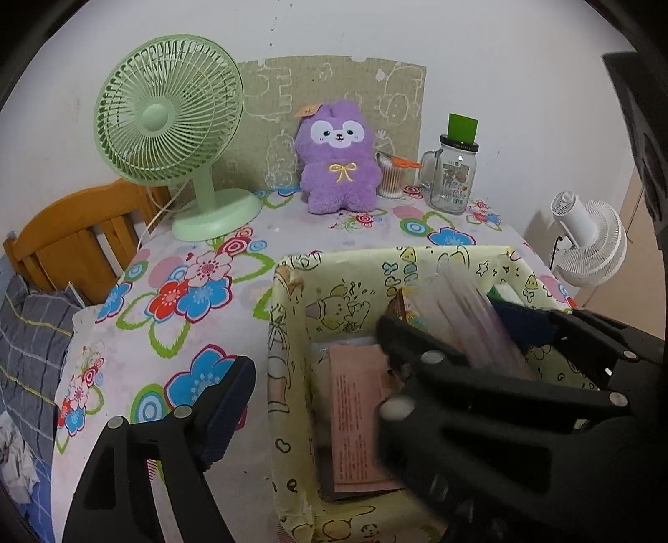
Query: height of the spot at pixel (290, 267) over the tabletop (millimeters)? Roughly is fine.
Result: 96 millimeters
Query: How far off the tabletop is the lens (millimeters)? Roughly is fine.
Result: 199 millimeters
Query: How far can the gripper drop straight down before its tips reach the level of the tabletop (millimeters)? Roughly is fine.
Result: 82 millimeters
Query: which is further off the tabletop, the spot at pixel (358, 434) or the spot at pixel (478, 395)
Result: the spot at pixel (478, 395)
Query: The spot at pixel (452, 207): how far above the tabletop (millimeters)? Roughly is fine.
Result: 16 millimeters
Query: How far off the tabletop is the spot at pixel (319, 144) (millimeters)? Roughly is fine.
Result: 111 millimeters
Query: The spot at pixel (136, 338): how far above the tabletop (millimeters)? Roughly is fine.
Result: 0 millimeters
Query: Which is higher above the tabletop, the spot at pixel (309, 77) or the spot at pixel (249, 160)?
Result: the spot at pixel (309, 77)
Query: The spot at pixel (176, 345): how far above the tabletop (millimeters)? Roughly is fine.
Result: 0 millimeters
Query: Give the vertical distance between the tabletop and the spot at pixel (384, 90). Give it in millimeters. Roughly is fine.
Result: 213 millimeters
